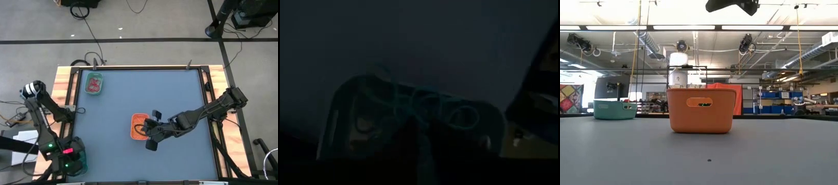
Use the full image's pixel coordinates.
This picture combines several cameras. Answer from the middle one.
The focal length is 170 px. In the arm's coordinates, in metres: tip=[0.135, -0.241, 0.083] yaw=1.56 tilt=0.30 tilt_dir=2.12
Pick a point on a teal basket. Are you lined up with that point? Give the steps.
Teal basket: at (345, 97)
Spot straight below the gripper: (400, 99)
Error right in the image ≈ -0.056 m
Error up in the image ≈ 0.005 m
Image right, in the arm's axes = (cos(yaw), sin(yaw)) = (cos(1.56), sin(1.56)) = (0.011, 1.000)
Image up, in the arm's axes = (-sin(yaw), cos(yaw)) = (-1.000, 0.011)
Move = error right × image right + error up × image up = -0.056 × (0.011, 1.000) + 0.005 × (-1.000, 0.011) = (-0.006, -0.056) m
New position = tip + move = (0.135, -0.241) + (-0.006, -0.056) = (0.129, -0.297) m
Length of the move = √((-0.006)² + (-0.056)²) = 0.056 m
Lined up (within 0.02 m)? 0.056 ≥ 0.02, so no
